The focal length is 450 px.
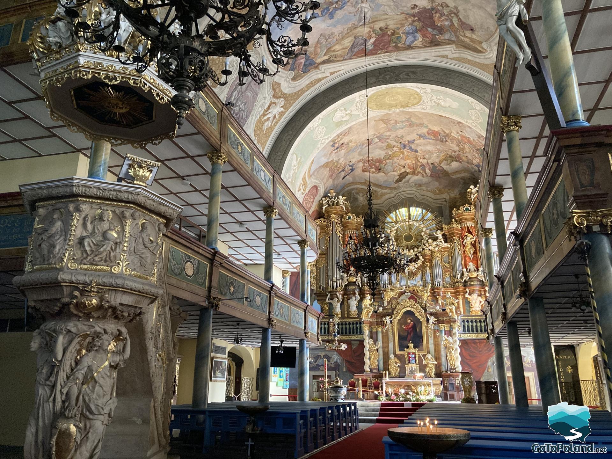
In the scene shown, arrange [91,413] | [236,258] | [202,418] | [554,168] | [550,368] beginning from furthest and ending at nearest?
[236,258] > [202,418] > [550,368] > [554,168] > [91,413]

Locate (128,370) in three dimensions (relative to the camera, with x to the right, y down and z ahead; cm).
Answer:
(-215, 171, 549)

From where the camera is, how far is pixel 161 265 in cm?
502

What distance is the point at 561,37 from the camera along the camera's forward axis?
5547 millimetres

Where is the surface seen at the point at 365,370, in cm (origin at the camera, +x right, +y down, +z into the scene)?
(281, 667, 2138)

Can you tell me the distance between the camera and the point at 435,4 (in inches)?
565

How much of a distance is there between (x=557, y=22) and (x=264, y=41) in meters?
9.55

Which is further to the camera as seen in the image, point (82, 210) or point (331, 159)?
point (331, 159)

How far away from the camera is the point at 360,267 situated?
1356cm

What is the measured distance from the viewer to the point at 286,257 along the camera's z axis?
20.7 m

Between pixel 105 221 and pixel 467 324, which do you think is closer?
pixel 105 221

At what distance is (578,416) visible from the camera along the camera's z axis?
3.71m

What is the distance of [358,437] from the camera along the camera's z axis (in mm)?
11695

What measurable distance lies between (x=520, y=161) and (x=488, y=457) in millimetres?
6253

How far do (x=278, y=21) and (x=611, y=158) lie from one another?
393 cm

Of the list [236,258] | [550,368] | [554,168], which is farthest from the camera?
[236,258]

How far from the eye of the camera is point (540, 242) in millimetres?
6391

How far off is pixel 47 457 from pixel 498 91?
9.56 meters

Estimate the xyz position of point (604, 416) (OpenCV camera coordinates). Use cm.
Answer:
(378, 237, 573)

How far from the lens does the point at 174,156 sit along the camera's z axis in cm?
1116

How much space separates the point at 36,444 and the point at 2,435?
6.20 metres

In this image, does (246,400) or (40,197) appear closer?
(40,197)

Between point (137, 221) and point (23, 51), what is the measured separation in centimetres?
504
